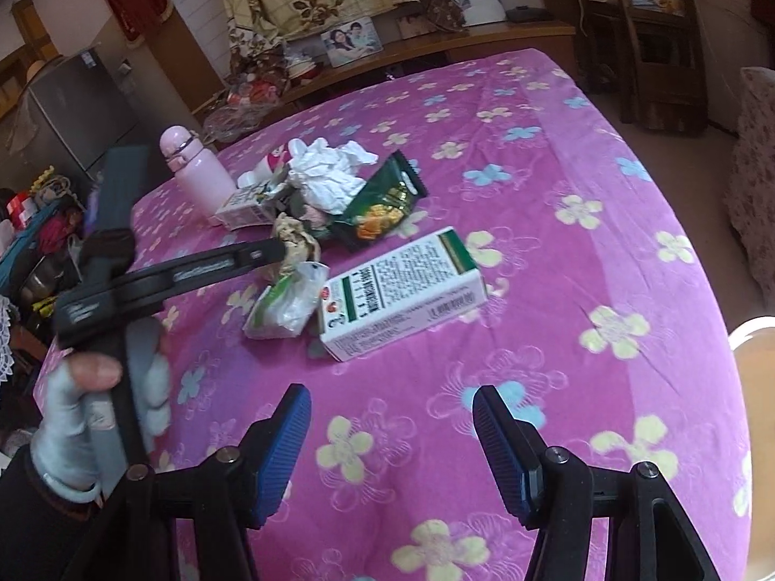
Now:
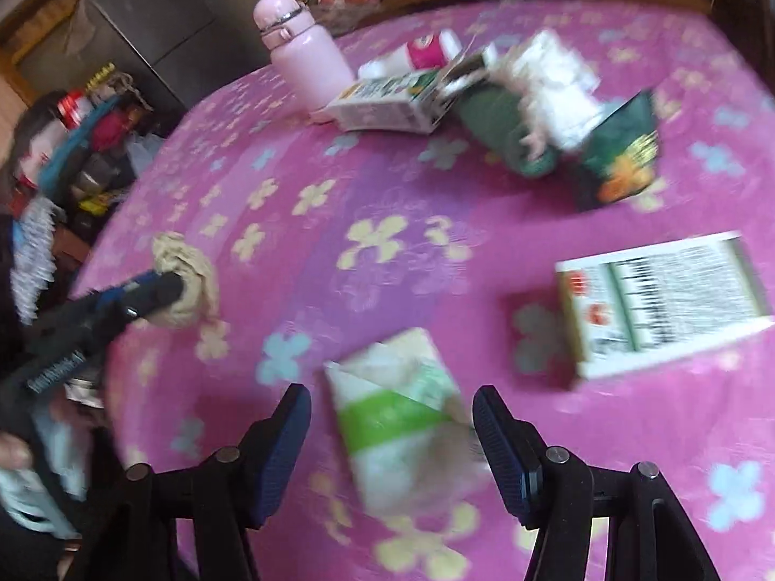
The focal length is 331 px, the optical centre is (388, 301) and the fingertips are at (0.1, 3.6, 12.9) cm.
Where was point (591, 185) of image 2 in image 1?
[350, 233]
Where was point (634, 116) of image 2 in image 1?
[386, 175]
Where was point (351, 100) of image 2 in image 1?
[228, 208]
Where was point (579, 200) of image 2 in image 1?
[348, 244]
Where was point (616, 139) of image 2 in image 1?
[368, 197]
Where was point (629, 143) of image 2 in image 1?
[380, 196]
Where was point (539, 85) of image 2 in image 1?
[306, 180]
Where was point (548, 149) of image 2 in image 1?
[327, 218]
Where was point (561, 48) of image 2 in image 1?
[321, 150]
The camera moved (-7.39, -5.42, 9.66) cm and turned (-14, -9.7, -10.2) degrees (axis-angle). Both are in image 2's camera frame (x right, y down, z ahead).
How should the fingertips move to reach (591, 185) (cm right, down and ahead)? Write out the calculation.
Match in image 1: (350, 233)
Lens distortion: too large to triangulate
Depth by eye ≈ 13.2 cm
Right of the camera ≈ 9.9 cm
Down from the camera ≈ -5.7 cm
Offset = (right, down, depth) − fingertips = (9.9, -5.7, 13.2) − (0.1, 3.6, 12.9) = (9.8, -9.3, 0.3) cm
Between the fingers? no
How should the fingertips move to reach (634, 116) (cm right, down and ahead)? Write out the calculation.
Match in image 1: (386, 175)
Lens distortion: too large to triangulate
Depth by eye ≈ 12.1 cm
Right of the camera ≈ 13.4 cm
Down from the camera ≈ -10.1 cm
Offset = (right, down, depth) − fingertips = (13.4, -10.1, 12.1) − (0.1, 3.6, 12.9) = (13.3, -13.7, -0.8) cm
Between the fingers? no
